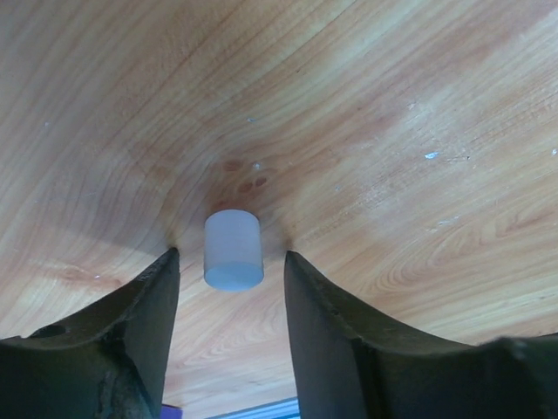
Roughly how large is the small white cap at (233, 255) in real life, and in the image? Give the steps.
True size ≈ 2.7 cm
Opposite edges: (233, 209), (233, 291)
Size in pixels = 291 − 209 = 82 px
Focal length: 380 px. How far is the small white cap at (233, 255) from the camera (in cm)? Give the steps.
Depth = focal length × true size ÷ size in pixels = 380 × 2.7 ÷ 82 = 12.5 cm
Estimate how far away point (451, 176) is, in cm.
11.8
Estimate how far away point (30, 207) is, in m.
0.121
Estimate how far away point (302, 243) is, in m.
0.146
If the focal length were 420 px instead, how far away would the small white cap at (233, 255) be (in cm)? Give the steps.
Depth = focal length × true size ÷ size in pixels = 420 × 2.7 ÷ 82 = 13.8 cm
